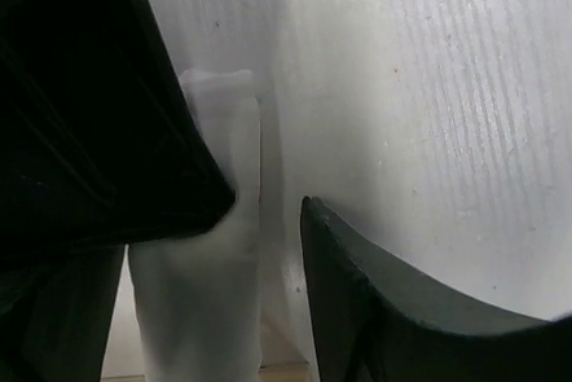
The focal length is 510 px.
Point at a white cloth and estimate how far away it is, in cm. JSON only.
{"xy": [197, 285], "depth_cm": 13.6}
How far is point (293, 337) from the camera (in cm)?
16.1
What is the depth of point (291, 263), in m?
0.156
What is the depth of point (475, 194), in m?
0.142
